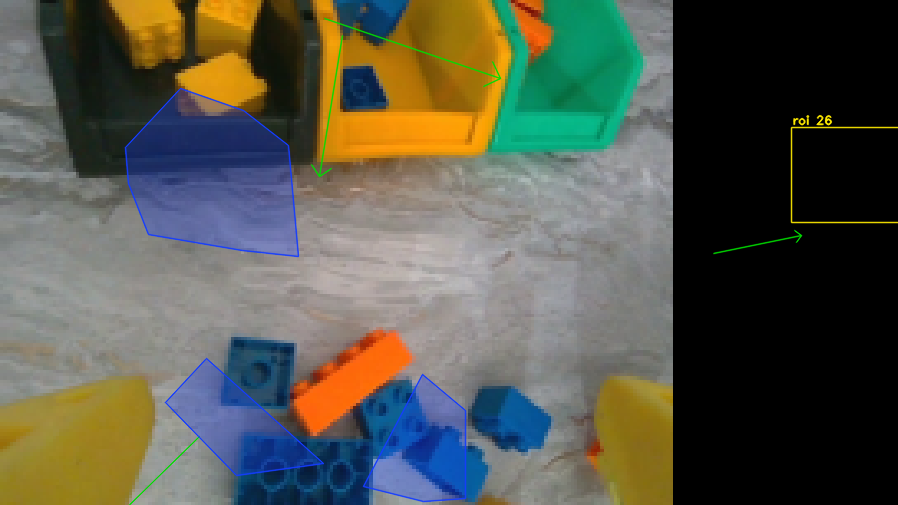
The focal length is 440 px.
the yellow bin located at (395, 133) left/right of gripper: Right
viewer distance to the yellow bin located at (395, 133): 27 cm
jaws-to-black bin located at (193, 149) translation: 9 cm left, then 1 cm up, then 16 cm forward
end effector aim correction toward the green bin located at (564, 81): 16 cm right, then 3 cm up
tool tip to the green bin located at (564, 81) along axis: 32 cm
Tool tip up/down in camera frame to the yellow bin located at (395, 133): Up
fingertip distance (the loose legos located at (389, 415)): 15 cm
